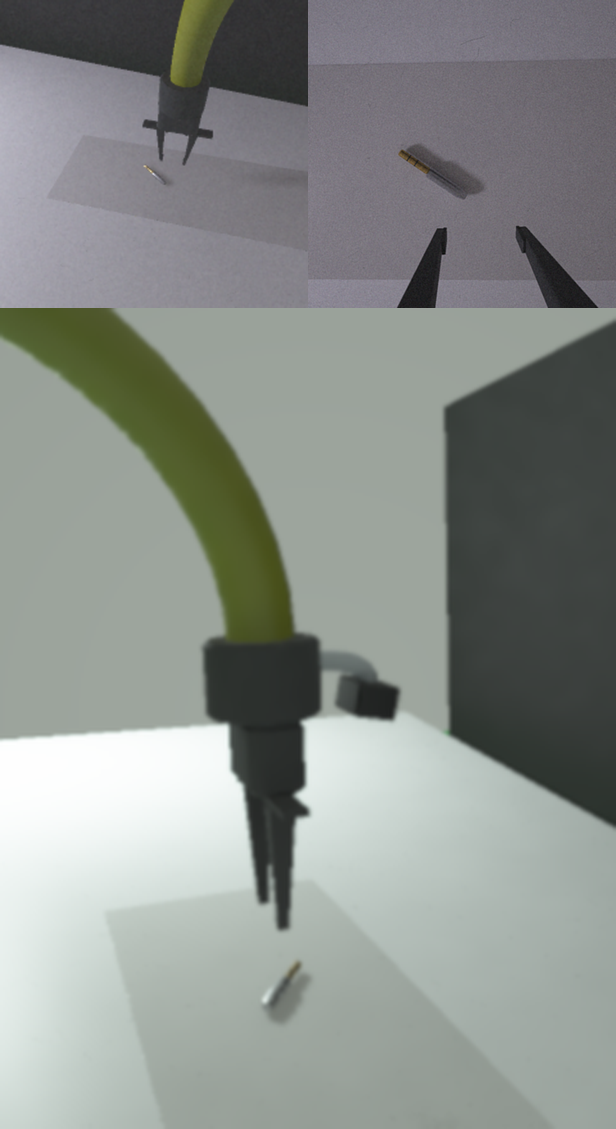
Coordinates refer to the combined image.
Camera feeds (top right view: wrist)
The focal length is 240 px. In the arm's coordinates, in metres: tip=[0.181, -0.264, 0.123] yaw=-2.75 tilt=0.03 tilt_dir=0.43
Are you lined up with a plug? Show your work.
Plug: pixel (435, 176)
Spot straight below the gripper: (476, 188)
Error right in the image: about -0.035 m
Error up in the image: about 0.015 m
Image right, in the arm's axes = (cos(yaw), sin(yaw)) = (cos(-2.75), sin(-2.75)) = (-0.924, -0.382)
Image up, in the arm's axes = (-sin(yaw), cos(yaw)) = (0.382, -0.924)
Move = error right * image right + error up * image up = -0.035 * (-0.924, -0.382) + 0.015 * (0.382, -0.924) = (0.038, 0.000) m
Target = tip + move = (0.181, -0.264) + (0.038, 0.000) = (0.219, -0.264) m
Length of the move = sqrt(0.038^2 + 0.000^2) = 0.038 m
Lined up (within 0.02 m)? 0.038 >= 0.02, so no
